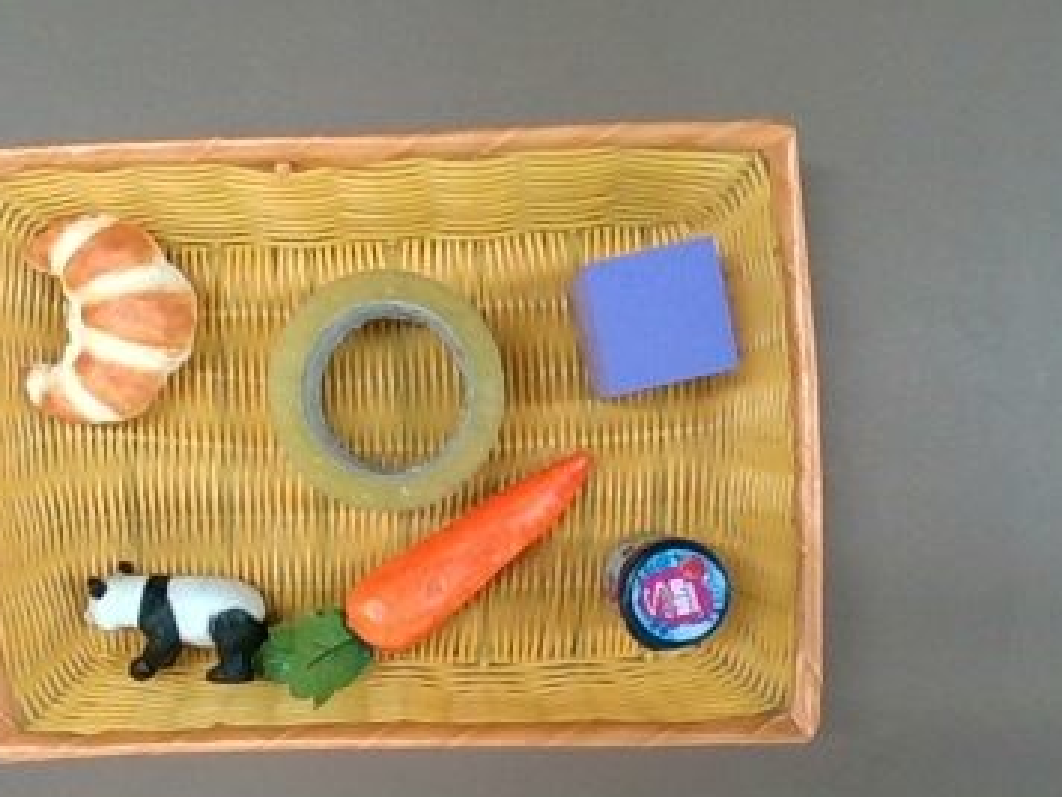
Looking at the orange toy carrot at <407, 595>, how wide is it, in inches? 1.5in
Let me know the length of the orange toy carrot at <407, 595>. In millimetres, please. 166mm
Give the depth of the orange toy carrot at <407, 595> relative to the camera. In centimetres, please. 56.5cm
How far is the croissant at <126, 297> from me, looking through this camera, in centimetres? 54.0cm
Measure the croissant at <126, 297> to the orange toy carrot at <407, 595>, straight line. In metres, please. 0.193m
